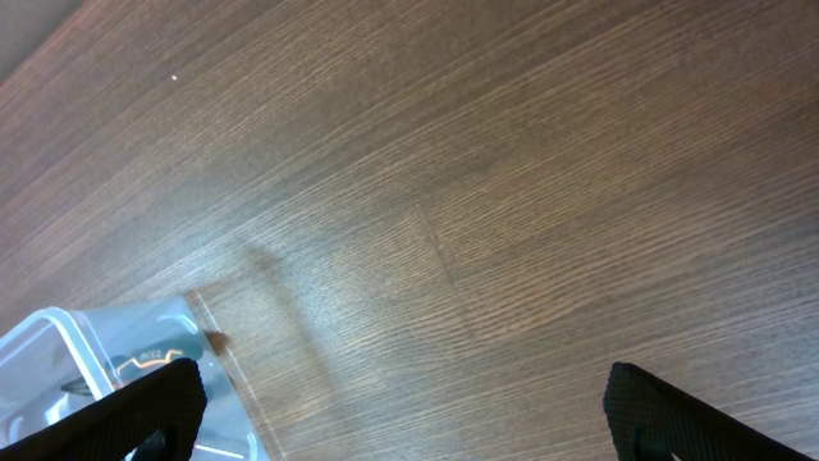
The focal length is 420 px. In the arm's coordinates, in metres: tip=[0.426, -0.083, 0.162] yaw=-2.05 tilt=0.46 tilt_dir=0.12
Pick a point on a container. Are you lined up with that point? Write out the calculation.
Container: pixel (74, 352)
Spot straight below the gripper: (480, 271)
Gap right in the picture ≈ -0.213 m
Gap up in the picture ≈ -0.043 m
Picture right, in the arm's axes = (cos(yaw), sin(yaw)) = (cos(-2.05), sin(-2.05)) = (-0.461, -0.887)
Picture up, in the arm's axes = (-sin(yaw), cos(yaw)) = (0.887, -0.461)
Move = gap right × picture right + gap up × picture up = -0.213 × (-0.461, -0.887) + (-0.043) × (0.887, -0.461) = (0.060, 0.209) m
Goal = tip + move = (0.426, -0.083) + (0.060, 0.209) = (0.486, 0.126) m
Length of the move = √(0.060² + 0.209²) = 0.217 m
Lined up (within 0.02 m)? 0.217 ≥ 0.02, so no
